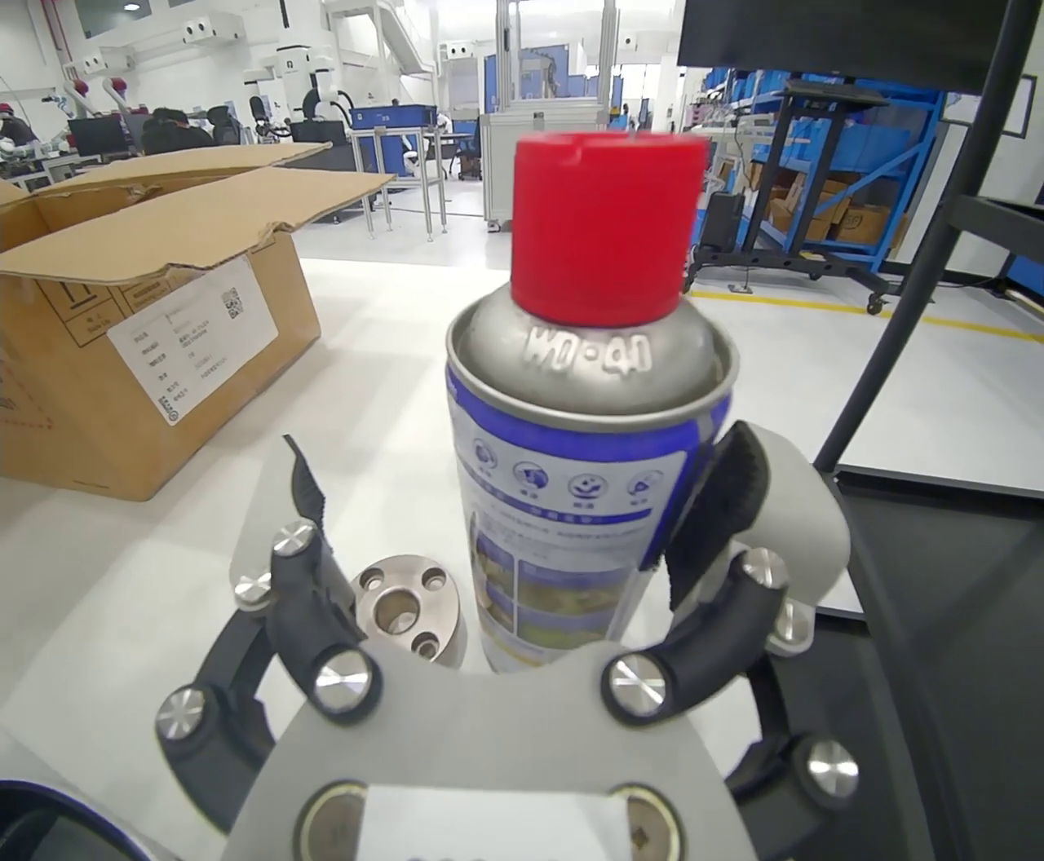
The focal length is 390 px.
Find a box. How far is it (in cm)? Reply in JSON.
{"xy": [143, 321], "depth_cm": 23.2}
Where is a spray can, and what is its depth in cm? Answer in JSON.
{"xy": [589, 384], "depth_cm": 7.0}
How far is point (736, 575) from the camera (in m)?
0.071
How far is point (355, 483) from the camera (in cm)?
25.9
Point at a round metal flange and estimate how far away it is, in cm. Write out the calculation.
Pixel: (408, 602)
Endpoints: (353, 579), (464, 624)
Span in the image = sqrt((464 - 353)^2 + (624 - 579)^2) = 120 px
Physical span: about 5.5 cm
Depth = focal length * physical span / span in the image = 390 * 5.5 / 120 = 17.9 cm
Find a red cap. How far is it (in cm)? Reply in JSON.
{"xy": [603, 219], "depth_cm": 6.3}
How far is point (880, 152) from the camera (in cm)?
201.8
